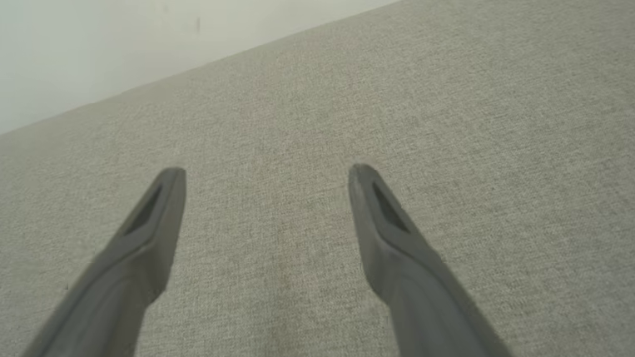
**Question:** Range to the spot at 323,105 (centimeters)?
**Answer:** approximately 28.0 cm

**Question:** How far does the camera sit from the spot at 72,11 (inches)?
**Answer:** approximately 21.2 in

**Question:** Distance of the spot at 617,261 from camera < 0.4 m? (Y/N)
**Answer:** Y

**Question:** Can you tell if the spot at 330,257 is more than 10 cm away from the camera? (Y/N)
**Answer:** Y

